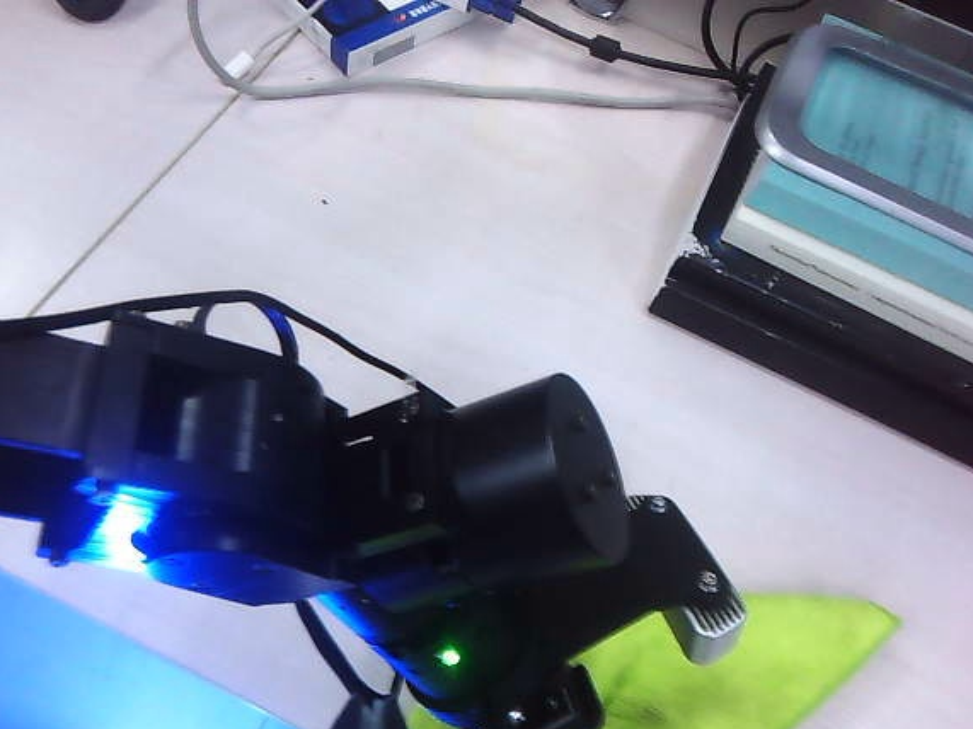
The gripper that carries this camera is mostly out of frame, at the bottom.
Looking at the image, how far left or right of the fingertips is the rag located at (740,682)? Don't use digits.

sixteen centimetres right

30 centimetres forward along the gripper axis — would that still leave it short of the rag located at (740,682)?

no

